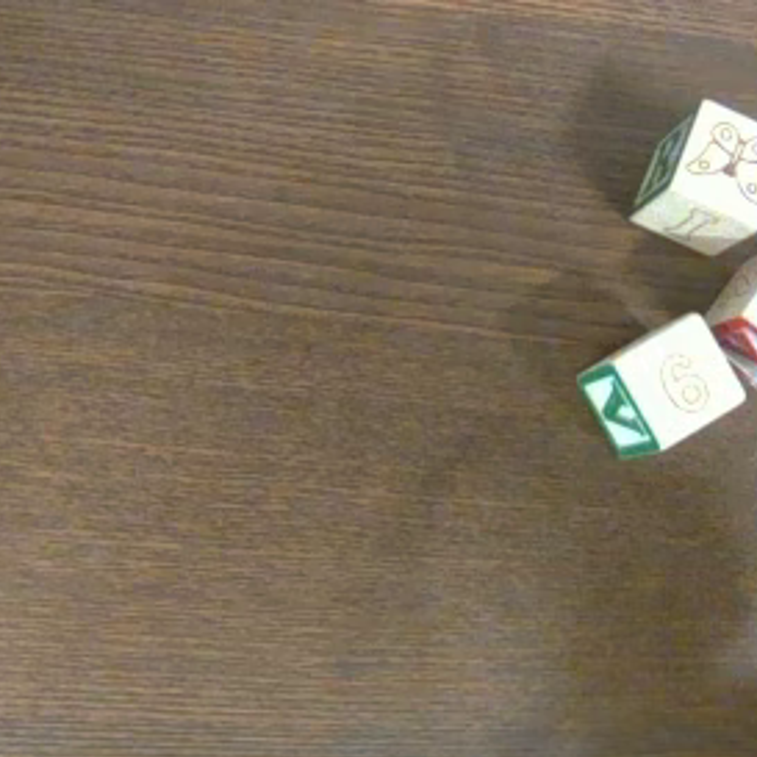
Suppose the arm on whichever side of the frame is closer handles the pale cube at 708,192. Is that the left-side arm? no
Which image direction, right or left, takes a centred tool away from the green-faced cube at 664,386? left
